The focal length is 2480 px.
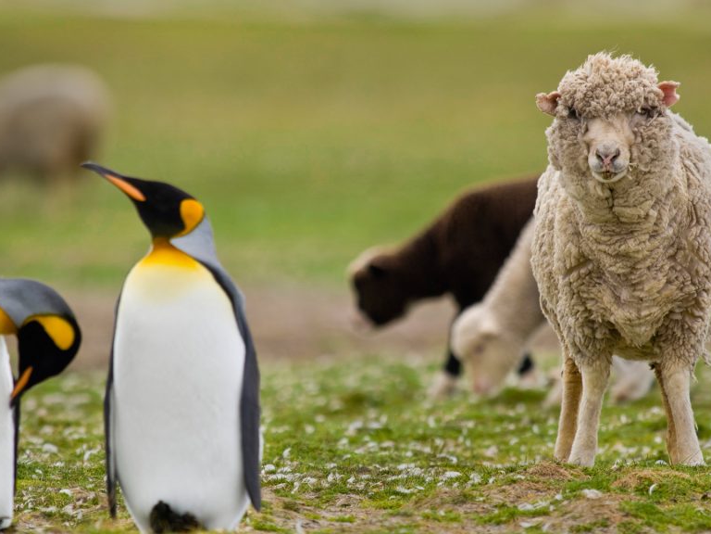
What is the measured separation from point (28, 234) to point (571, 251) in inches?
1916

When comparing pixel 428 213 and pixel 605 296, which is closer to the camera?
pixel 605 296

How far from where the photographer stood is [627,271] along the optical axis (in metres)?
15.8

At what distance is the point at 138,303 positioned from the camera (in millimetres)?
13321

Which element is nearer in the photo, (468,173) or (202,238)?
(202,238)

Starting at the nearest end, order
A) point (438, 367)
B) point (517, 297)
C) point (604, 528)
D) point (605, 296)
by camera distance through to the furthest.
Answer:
point (604, 528) < point (605, 296) < point (517, 297) < point (438, 367)

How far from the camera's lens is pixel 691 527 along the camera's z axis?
13692 millimetres

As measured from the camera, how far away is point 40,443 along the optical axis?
20855 millimetres

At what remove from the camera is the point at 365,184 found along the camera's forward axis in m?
77.4

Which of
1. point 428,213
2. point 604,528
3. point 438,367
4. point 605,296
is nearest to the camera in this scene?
point 604,528

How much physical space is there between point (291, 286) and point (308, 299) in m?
2.72

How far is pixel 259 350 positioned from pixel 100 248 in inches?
826

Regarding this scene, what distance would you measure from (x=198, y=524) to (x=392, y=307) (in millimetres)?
17866

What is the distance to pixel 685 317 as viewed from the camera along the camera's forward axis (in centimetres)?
1614

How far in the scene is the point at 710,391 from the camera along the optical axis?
2671 cm

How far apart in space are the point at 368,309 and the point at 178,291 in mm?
18580

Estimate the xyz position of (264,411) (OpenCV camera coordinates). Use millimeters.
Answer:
(-932, 1471, 25349)

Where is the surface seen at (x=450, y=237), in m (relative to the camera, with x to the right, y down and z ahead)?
(1.09, -0.33, 28.44)

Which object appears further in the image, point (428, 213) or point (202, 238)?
point (428, 213)

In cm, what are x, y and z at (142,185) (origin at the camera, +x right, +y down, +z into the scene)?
(-117, -45, 1362)

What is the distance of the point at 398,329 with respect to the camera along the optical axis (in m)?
42.8

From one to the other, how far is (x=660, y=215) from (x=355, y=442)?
5.93m

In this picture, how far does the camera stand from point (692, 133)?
57.7ft
